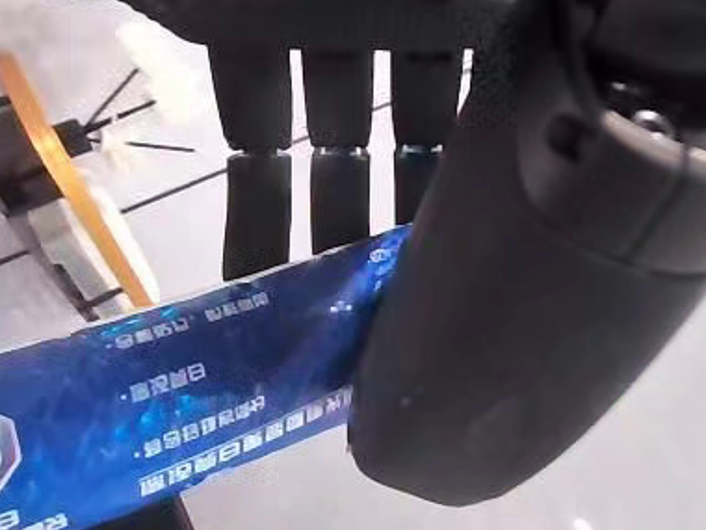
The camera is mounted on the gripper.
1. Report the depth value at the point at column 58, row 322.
roughly 23 inches
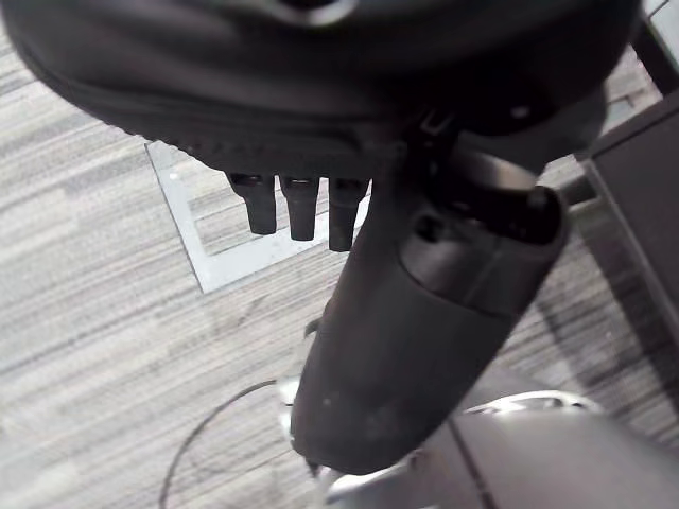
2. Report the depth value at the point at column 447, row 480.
roughly 6 inches
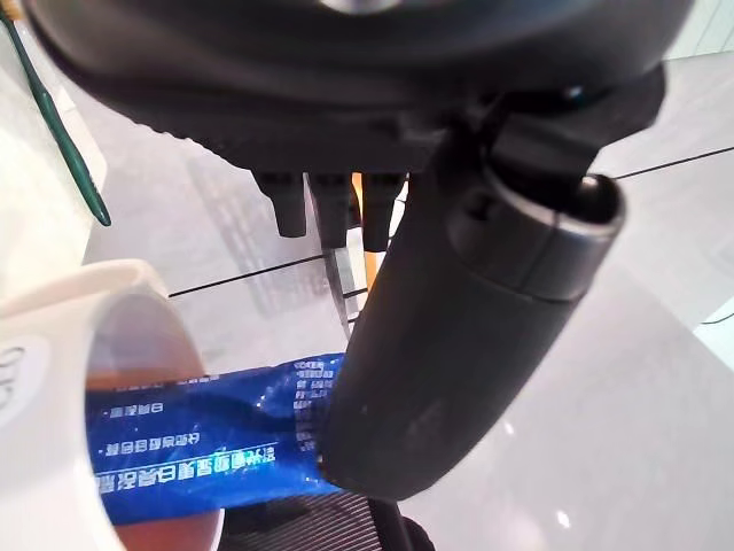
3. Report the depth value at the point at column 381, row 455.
roughly 3 inches
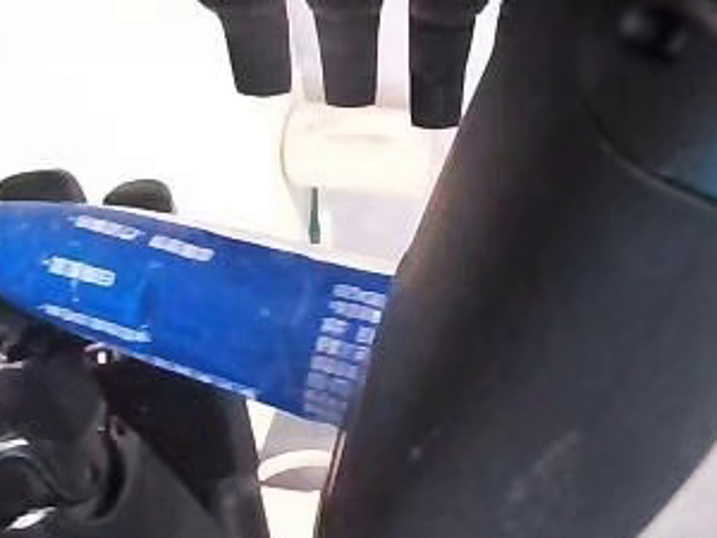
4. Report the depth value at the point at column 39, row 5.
roughly 15 inches
